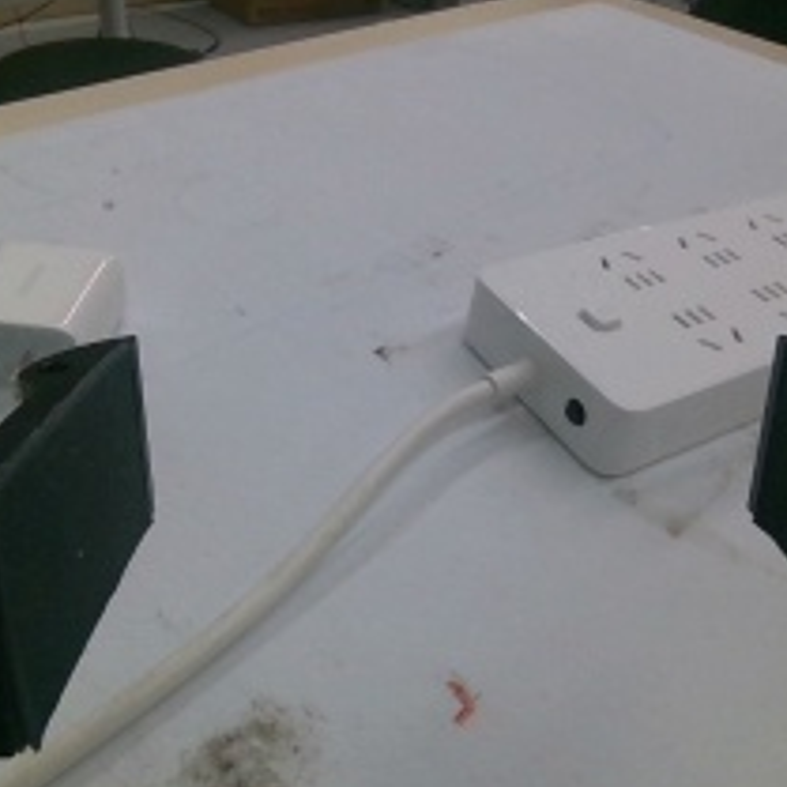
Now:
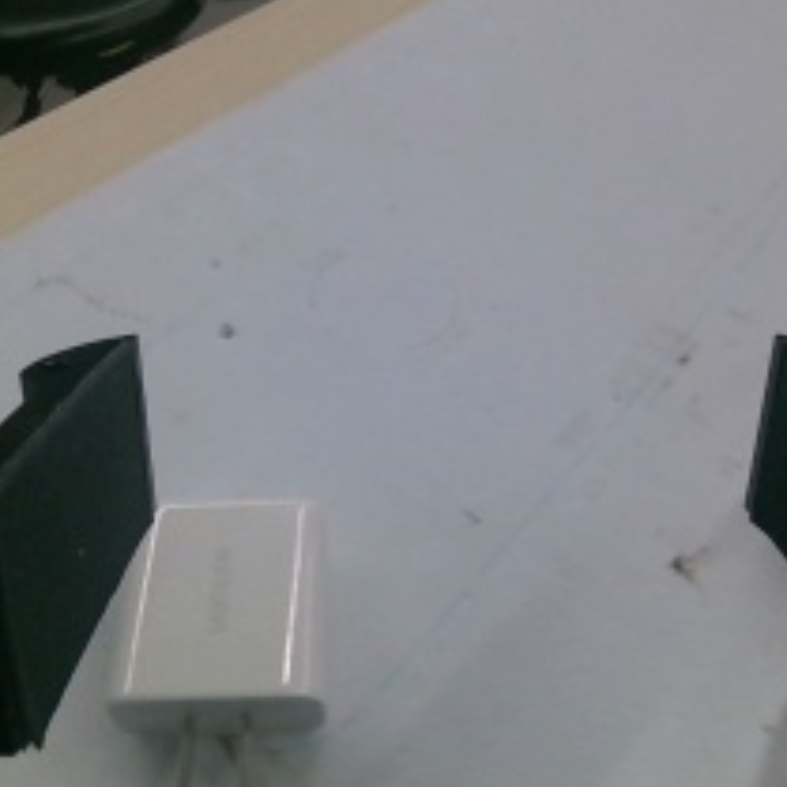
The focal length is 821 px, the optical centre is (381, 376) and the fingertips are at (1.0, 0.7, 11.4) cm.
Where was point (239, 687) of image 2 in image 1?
[27, 321]
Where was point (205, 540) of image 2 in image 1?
[28, 258]
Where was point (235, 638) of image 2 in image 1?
[32, 302]
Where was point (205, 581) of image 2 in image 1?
[19, 278]
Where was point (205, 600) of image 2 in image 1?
[19, 285]
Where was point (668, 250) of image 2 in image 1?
[455, 200]
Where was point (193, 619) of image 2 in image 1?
[5, 290]
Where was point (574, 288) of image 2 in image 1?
[373, 210]
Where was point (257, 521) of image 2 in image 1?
[71, 257]
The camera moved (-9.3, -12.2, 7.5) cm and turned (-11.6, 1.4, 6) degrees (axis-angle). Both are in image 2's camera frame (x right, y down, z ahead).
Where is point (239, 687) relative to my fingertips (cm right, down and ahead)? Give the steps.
Match in image 1: (27, 321)
Lens distortion: small
Without the rotation = (27, 321) rotated by (11.6, -1.4, -6) degrees = (-21, 189)
Shift in y = 189 - 687 = -498 px
Pixels from centre = 189 - 376 = -187 px
Depth = (focal length * move down - pixels from centre * move ahead) / shift = (821 * (-12.2) - (-187) * 7.5) / (-498) = (-10016.2 - (-1402.5)) / (-498) = -8613.7 / (-498) = 17.3 cm
Right of the camera = (x - centre x) * depth / focal length = (239 - 381) * 17.3 / 821 = -3.0 cm
Down from the camera = (y - centre y) * depth / focal length = (687 - 376) * 17.3 / 821 = 6.6 cm
Offset = (right, down, depth) - fingertips = (-3.0, 6.6, 17.3) - (1.0, 0.7, 11.4) = (-4.0, 5.9, 5.9) cm
If I closed now, would that point be between the fingertips? no
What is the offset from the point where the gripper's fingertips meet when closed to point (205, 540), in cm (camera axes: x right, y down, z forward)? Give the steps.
Match in image 1: (28, 258)
Lens distortion: small
Without the rotation = (28, 258) rotated by (11.6, -1.4, -6) degrees = (-34, 121)
Shift in y = 121 - 540 = -419 px
Pixels from centre = 121 - 376 = -255 px
Depth = (focal length * move down - pixels from centre * move ahead) / shift = (821 * (-12.2) - (-255) * 7.5) / (-419) = (-10016.2 - (-1912.5)) / (-419) = -8103.7 / (-419) = 19.3 cm
Right of the camera = (x - centre x) * depth / focal length = (205 - 381) * 19.3 / 821 = -4.1 cm
Down from the camera = (y - centre y) * depth / focal length = (540 - 376) * 19.3 / 821 = 3.9 cm
Offset = (right, down, depth) - fingertips = (-4.1, 3.9, 19.3) - (1.0, 0.7, 11.4) = (-5.1, 3.2, 7.9) cm
If I closed now, would that point be between the fingertips? no
